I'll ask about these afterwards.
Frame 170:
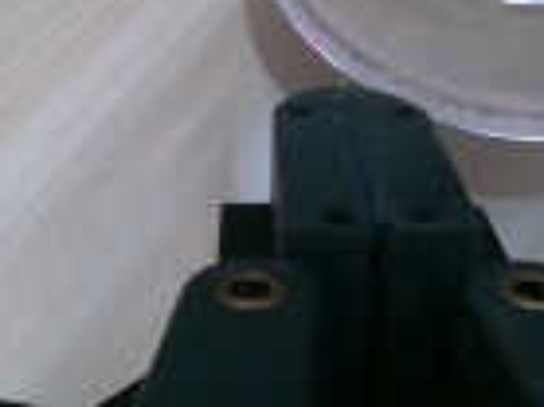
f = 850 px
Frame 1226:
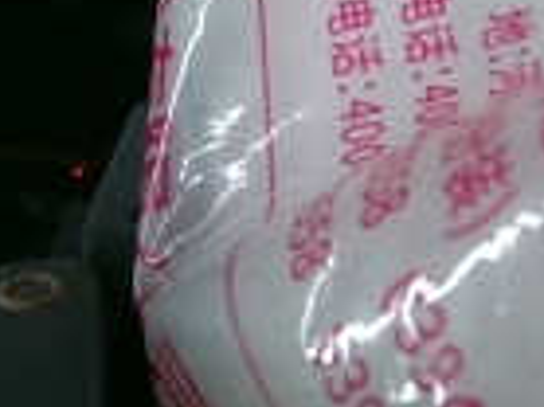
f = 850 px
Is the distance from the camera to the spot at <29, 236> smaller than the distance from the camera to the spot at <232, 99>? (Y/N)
N
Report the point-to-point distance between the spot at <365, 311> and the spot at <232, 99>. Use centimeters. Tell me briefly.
Roughly 3.5 centimetres.
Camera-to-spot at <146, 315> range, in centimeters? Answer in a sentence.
It's 8.4 centimetres away.
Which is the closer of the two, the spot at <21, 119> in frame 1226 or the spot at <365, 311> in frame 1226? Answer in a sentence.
Pretty sure it's the spot at <365, 311> in frame 1226.
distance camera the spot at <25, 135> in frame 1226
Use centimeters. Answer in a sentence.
It's roughly 191.1 centimetres from the lens.
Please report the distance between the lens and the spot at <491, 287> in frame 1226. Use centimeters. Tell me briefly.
6.2 centimetres.
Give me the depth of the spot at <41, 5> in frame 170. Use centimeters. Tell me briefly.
Roughly 24.1 centimetres.
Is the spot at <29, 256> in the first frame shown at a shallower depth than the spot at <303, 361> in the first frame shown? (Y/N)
N
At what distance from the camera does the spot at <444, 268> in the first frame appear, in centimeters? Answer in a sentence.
The depth is 8.1 centimetres.
